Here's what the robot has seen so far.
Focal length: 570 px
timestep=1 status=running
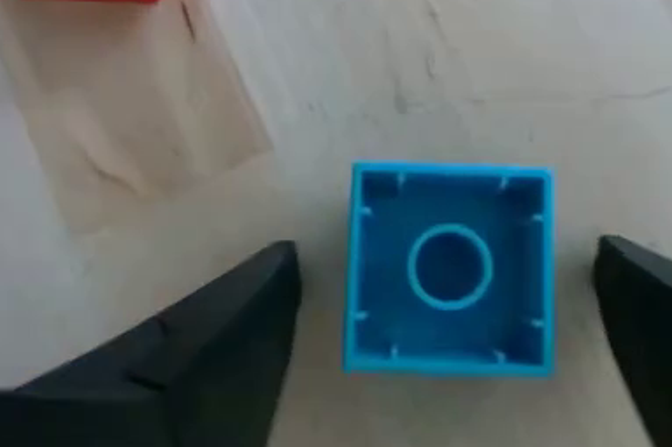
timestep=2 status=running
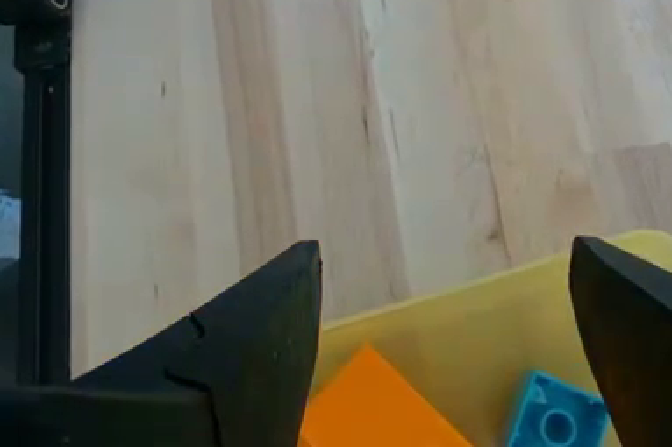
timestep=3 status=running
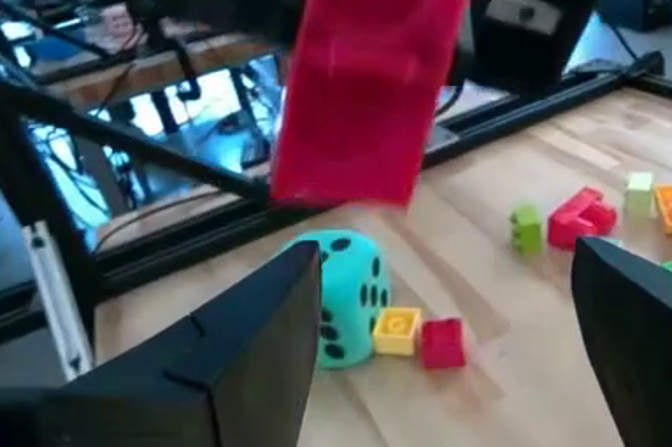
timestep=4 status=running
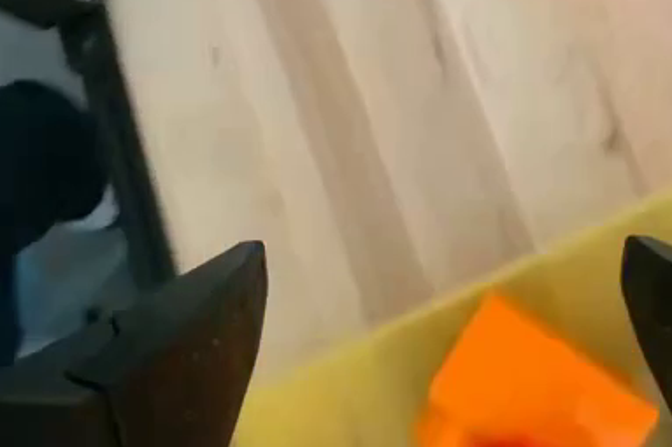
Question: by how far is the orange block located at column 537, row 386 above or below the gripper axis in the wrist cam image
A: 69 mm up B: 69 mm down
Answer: B

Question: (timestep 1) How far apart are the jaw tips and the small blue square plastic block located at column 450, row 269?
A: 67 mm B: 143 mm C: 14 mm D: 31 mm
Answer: C

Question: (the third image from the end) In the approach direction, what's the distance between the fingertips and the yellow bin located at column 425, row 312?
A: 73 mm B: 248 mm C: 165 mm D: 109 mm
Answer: D

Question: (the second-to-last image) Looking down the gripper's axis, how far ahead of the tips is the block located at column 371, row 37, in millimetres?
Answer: 15 mm.

